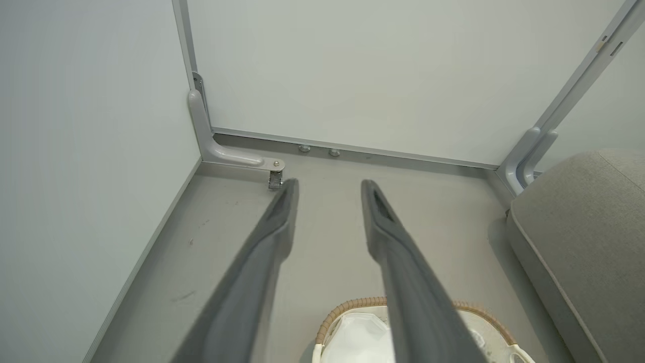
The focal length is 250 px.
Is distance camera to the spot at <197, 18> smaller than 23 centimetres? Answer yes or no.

No

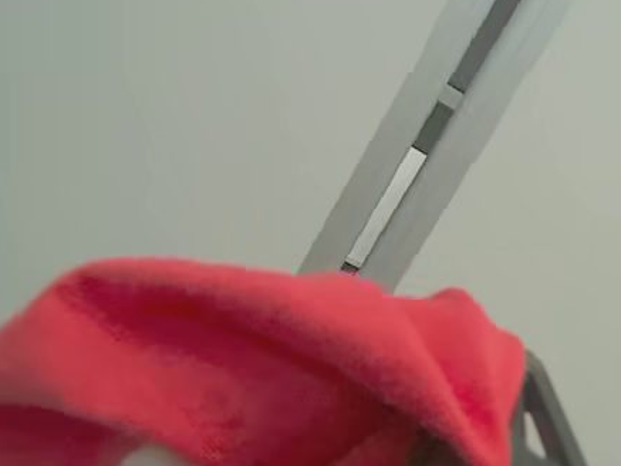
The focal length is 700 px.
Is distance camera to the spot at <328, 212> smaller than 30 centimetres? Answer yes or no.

No

